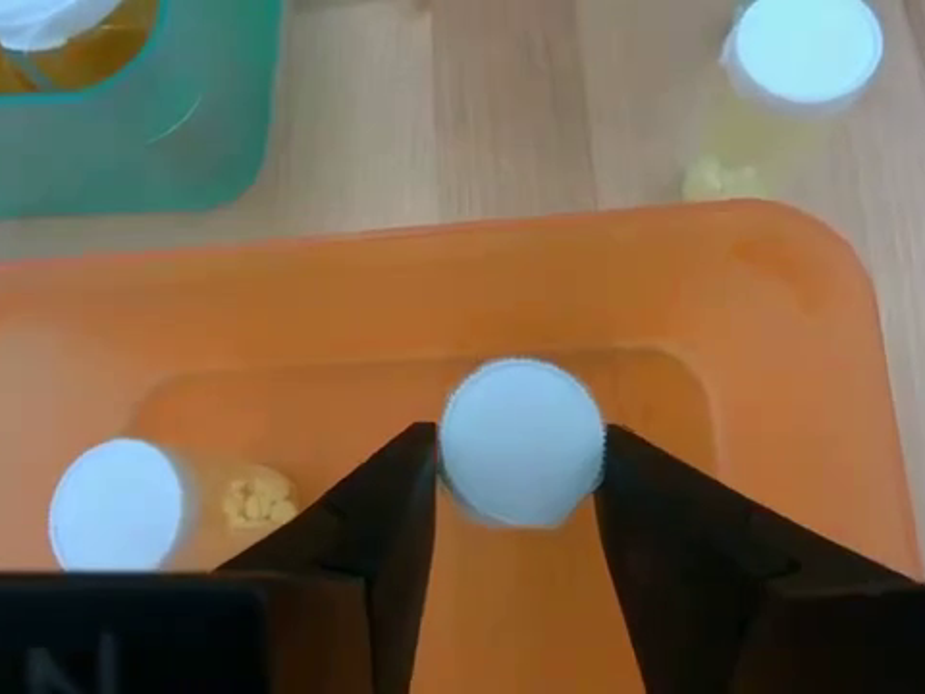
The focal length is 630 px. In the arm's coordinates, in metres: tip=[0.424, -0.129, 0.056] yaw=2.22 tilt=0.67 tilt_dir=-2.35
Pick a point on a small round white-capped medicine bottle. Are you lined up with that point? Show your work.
Small round white-capped medicine bottle: at (523, 442)
Where the gripper would land if lowered vertically: (515, 462)
Error right in the picture ~ 0.002 m
Error up in the picture ~ 0.001 m
Picture right, in the arm's axes = (cos(yaw), sin(yaw)) = (cos(2.22), sin(2.22)) = (-0.605, 0.797)
Picture up, in the arm's axes = (-sin(yaw), cos(yaw)) = (-0.797, -0.605)
Move = error right * picture right + error up * picture up = 0.002 * (-0.605, 0.797) + 0.001 * (-0.797, -0.605) = (-0.002, 0.001) m
Target = tip + move = (0.424, -0.129) + (-0.002, 0.001) = (0.422, -0.128) m
Length of the move = sqrt((-0.002)**2 + 0.001**2) = 0.002 m
Lined up (within 0.02 m)? 0.002 < 0.02, so yes
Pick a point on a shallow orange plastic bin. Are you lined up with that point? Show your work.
Shallow orange plastic bin: at (762, 347)
Where the gripper would land if lowered vertically: (515, 462)
Error right in the picture ~ 0.058 m
Error up in the picture ~ 0.030 m
Picture right, in the arm's axes = (cos(yaw), sin(yaw)) = (cos(2.22), sin(2.22)) = (-0.605, 0.797)
Picture up, in the arm's axes = (-sin(yaw), cos(yaw)) = (-0.797, -0.605)
Move = error right * picture right + error up * picture up = 0.058 * (-0.605, 0.797) + 0.030 * (-0.797, -0.605) = (-0.059, 0.028) m
Target = tip + move = (0.424, -0.129) + (-0.059, 0.028) = (0.365, -0.101) m
Length of the move = sqrt((-0.059)**2 + 0.028**2) = 0.065 m
Lined up (within 0.02 m)? 0.065 >= 0.02, so no
